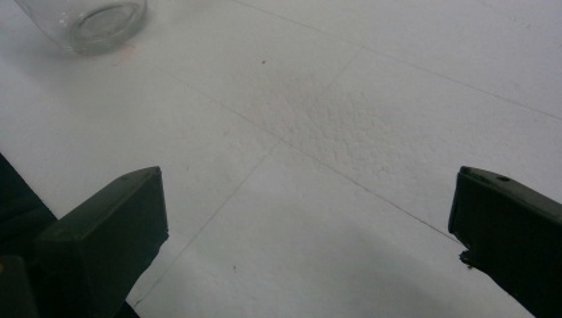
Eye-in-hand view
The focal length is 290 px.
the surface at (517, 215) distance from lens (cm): 6.6
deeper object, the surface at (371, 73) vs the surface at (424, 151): surface at (371, 73)
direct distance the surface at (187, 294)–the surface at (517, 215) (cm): 12.5
